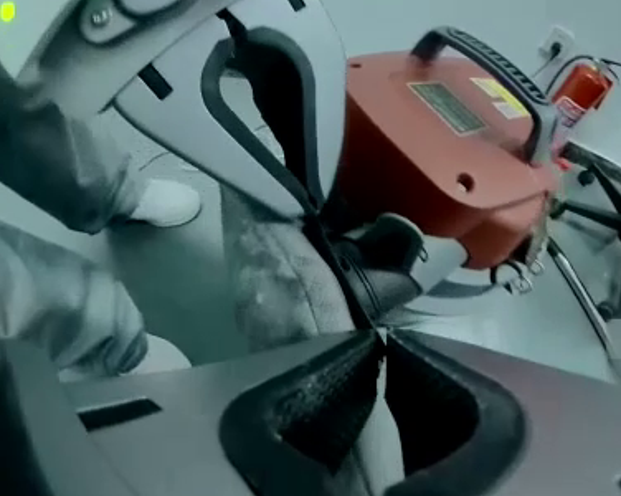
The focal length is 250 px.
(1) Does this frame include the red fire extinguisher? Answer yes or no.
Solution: yes
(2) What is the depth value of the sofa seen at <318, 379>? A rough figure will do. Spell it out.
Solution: no sofa in view
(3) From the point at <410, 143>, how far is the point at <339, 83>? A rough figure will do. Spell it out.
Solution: six centimetres
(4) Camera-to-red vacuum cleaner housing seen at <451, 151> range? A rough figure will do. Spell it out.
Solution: thirteen centimetres
